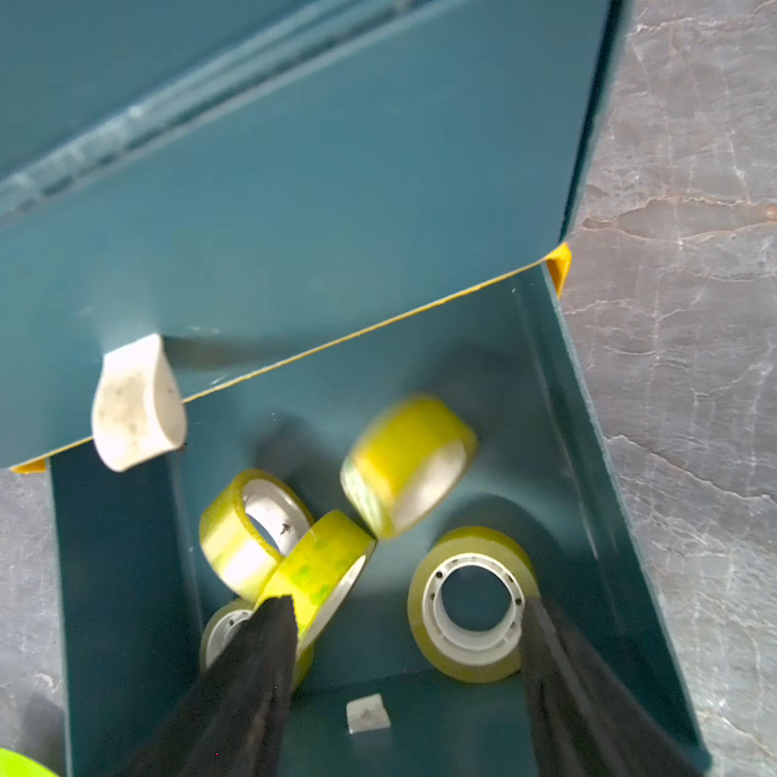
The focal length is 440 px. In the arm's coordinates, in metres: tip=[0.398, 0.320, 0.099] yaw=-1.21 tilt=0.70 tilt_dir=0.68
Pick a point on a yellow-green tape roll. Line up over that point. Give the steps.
Yellow-green tape roll: at (475, 656)
Spot straight below the gripper: (451, 564)
Gap right in the image ≈ 0.008 m
Gap up in the image ≈ -0.030 m
Image right, in the arm's axes = (cos(yaw), sin(yaw)) = (cos(-1.21), sin(-1.21)) = (0.353, -0.936)
Image up, in the arm's axes = (-sin(yaw), cos(yaw)) = (0.936, 0.353)
Move = gap right × image right + gap up × image up = 0.008 × (0.353, -0.936) + (-0.030) × (0.936, 0.353) = (-0.025, -0.018) m
New position = tip + move = (0.398, 0.320) + (-0.025, -0.018) = (0.373, 0.302) m
Length of the move = √((-0.025)² + (-0.018)²) = 0.031 m
Already lined up (within 0.02 m)? 0.031 ≥ 0.02, so no
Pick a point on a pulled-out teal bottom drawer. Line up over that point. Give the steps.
Pulled-out teal bottom drawer: at (138, 535)
Spot straight below the gripper: (451, 564)
Gap right in the image ≈ -0.128 m
Gap up in the image ≈ 0.006 m
Image right, in the arm's axes = (cos(yaw), sin(yaw)) = (cos(-1.21), sin(-1.21)) = (0.353, -0.936)
Image up, in the arm's axes = (-sin(yaw), cos(yaw)) = (0.936, 0.353)
Move = gap right × image right + gap up × image up = -0.128 × (0.353, -0.936) + 0.006 × (0.936, 0.353) = (-0.040, 0.122) m
New position = tip + move = (0.398, 0.320) + (-0.040, 0.122) = (0.358, 0.442) m
Length of the move = √((-0.040)² + 0.122²) = 0.128 m
Already lined up (within 0.02 m)? 0.128 ≥ 0.02, so no
